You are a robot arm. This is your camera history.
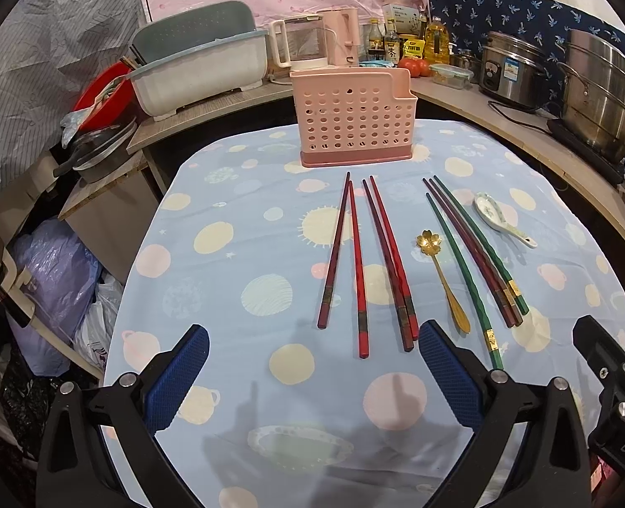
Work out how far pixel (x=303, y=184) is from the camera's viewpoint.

Approximately 35.0 centimetres.

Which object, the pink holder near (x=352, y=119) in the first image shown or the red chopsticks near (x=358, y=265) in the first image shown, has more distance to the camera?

The pink holder.

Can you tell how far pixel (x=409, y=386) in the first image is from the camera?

Approximately 16.5 centimetres.

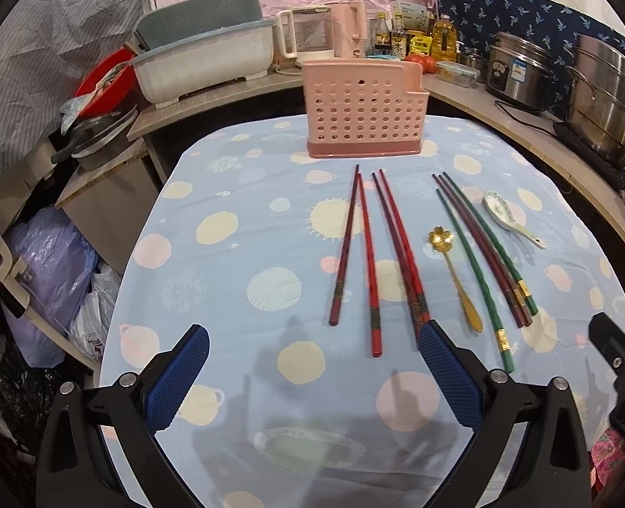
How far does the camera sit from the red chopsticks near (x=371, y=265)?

Approximately 23.2 centimetres.

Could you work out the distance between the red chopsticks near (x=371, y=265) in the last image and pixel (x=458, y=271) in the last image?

Approximately 8.8 centimetres.

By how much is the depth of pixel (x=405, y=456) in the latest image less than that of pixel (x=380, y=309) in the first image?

8.8 centimetres.

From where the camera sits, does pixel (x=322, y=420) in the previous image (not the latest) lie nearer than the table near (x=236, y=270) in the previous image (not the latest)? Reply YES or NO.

YES.

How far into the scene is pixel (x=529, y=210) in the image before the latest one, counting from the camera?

Approximately 27.9 centimetres.

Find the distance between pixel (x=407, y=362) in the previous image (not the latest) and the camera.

Approximately 17.9 centimetres.

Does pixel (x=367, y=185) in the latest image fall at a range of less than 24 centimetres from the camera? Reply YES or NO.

NO.

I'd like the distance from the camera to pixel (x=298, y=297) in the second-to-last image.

Approximately 23.0 centimetres.

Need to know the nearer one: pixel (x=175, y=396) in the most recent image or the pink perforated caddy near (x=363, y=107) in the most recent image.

Pixel (x=175, y=396) in the most recent image.

